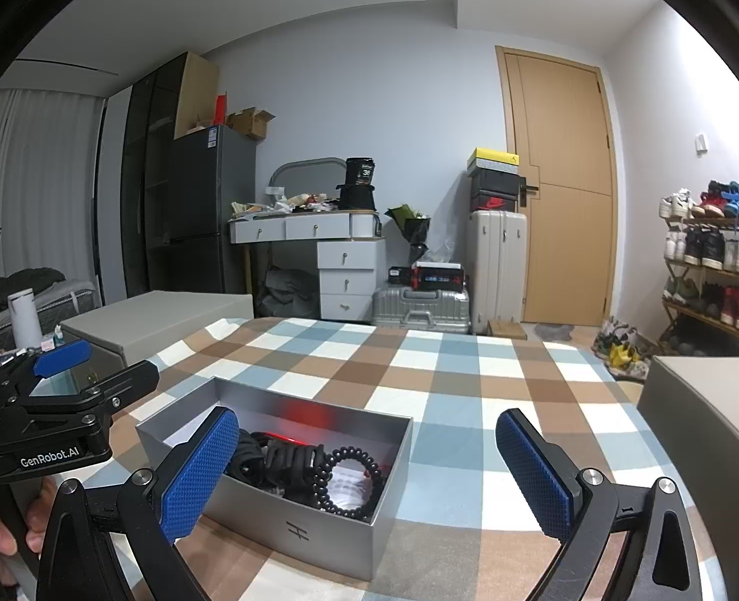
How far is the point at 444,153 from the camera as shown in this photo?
1914 mm

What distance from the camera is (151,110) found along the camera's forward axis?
1.79 metres

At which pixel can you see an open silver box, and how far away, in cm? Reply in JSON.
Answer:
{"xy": [309, 529], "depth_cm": 12.2}

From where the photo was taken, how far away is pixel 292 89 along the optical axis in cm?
199.4

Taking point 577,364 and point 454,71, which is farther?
point 454,71

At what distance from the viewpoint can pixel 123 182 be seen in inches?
78.19

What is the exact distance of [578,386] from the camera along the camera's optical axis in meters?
0.33

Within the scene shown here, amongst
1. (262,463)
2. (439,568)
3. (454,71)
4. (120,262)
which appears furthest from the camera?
(120,262)

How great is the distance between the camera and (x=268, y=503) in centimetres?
12.6

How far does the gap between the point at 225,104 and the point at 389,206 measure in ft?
5.21

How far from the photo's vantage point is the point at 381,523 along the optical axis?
0.404 feet

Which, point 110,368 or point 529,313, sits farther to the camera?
point 529,313

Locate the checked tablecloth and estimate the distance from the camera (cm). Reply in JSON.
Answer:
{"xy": [460, 374], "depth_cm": 39.8}

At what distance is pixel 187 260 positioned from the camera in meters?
1.94

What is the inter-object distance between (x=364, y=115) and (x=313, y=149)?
45.6 cm

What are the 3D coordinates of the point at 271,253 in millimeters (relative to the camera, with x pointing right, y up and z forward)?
(-740, 362, 2253)

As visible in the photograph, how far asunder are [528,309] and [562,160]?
1.15 meters

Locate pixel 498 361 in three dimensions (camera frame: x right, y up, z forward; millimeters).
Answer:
(195, -90, 433)

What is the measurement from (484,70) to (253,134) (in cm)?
180.2
